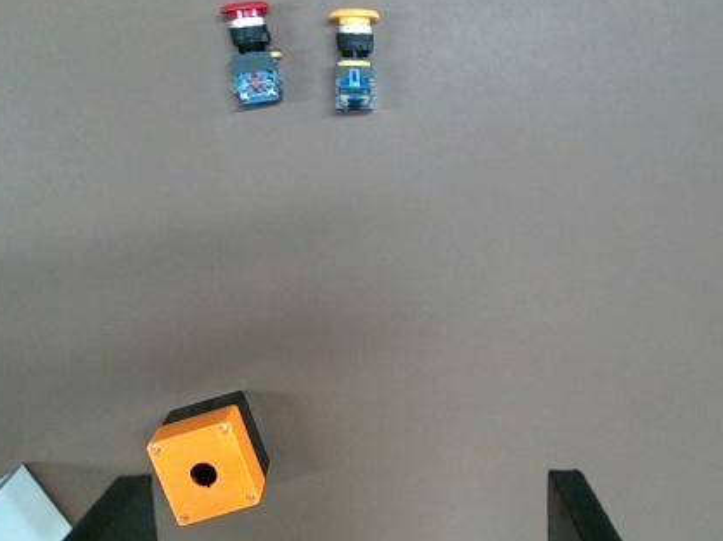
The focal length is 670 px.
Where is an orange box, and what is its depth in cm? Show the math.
Position in the image: (208, 455)
Endpoints: (191, 404), (227, 512)
Apparent span = sqrt((227 - 191)^2 + (512 - 404)^2) = 114 px
True span ≈ 9.6 cm
Distance = focal length * true span / apparent span = 670 * 9.6 / 114 = 56.4 cm
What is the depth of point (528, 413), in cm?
60.8
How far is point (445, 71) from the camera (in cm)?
54.9
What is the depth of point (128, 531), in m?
0.136
